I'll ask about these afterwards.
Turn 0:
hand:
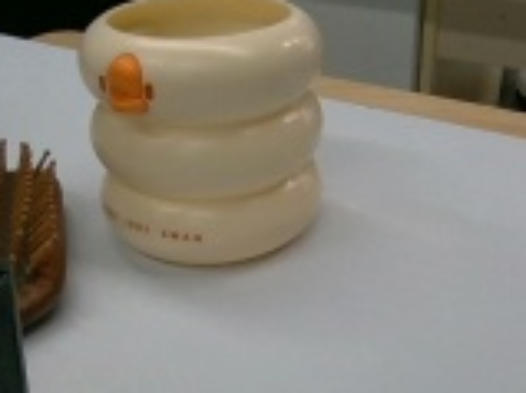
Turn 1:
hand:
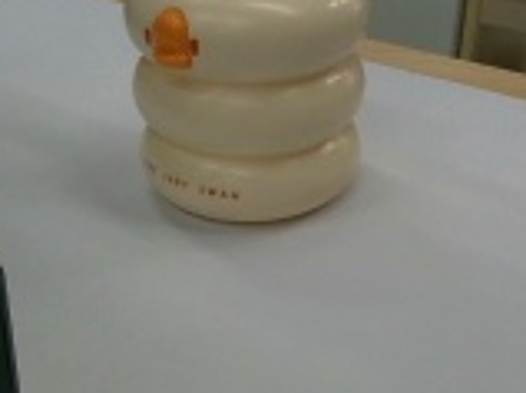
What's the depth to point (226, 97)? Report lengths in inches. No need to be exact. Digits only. 11
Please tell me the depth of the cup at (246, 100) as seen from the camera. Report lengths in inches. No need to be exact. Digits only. 11
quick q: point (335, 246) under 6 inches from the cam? No
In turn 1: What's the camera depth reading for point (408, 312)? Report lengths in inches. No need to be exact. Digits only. 11
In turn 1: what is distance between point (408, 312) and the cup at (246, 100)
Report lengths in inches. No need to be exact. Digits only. 4
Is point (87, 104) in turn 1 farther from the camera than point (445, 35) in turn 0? No
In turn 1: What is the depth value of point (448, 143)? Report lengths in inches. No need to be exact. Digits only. 15
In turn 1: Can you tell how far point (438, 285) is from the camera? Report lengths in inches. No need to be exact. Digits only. 11
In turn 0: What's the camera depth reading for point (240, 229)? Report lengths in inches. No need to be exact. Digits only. 12
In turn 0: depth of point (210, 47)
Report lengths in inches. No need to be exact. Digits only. 11
